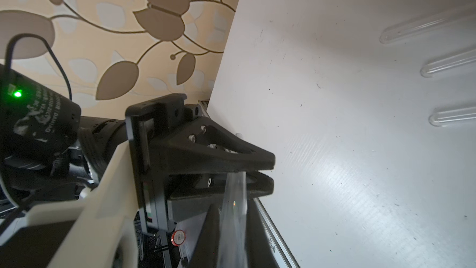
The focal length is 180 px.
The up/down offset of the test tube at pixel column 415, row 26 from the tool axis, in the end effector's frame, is 77 mm up.
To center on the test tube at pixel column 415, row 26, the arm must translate right.
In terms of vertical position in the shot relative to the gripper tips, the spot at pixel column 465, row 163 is further up.
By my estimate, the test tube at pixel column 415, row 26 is 197 mm from the camera.
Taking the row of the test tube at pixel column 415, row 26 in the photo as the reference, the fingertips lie below it.
